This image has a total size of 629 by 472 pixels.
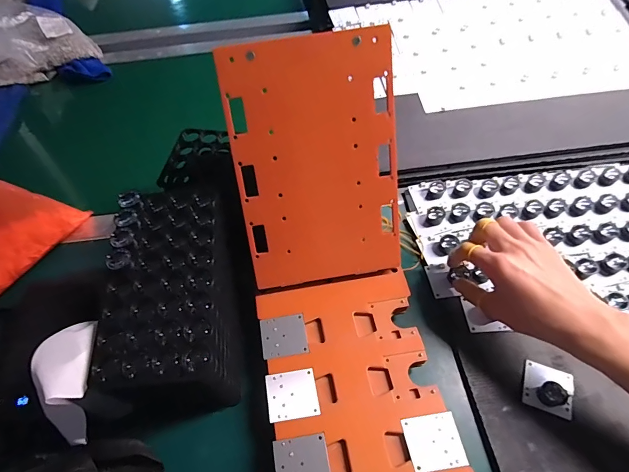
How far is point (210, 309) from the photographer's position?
30.6 centimetres

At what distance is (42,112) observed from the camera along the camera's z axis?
0.752m

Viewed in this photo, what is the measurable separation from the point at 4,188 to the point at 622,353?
2.093 ft

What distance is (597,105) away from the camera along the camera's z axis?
22.88 inches

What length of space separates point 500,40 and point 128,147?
728 millimetres

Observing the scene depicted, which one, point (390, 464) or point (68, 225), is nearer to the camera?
point (390, 464)

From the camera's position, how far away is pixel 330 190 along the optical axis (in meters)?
0.382

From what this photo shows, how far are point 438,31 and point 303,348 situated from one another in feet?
1.877

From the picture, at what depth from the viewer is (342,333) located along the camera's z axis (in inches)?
14.92

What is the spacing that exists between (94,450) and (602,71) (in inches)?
32.59

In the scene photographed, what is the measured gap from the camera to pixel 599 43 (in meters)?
0.638

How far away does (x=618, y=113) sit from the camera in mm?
575

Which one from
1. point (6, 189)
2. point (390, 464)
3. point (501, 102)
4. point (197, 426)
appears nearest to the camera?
point (390, 464)

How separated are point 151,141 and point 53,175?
15.53 inches

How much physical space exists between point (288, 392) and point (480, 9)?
700mm

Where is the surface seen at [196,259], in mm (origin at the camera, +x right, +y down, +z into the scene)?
(-111, 23, 331)

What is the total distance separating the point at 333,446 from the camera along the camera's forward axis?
316 millimetres

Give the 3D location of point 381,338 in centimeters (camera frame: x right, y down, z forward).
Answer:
(6.9, 10.9, 37.7)

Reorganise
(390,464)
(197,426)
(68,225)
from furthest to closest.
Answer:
(68,225), (197,426), (390,464)

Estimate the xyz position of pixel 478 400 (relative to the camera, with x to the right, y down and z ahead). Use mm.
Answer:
(164, 168, 366)

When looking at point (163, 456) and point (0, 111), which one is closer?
point (163, 456)

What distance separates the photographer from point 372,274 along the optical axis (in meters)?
0.416

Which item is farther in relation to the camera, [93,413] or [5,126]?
[5,126]
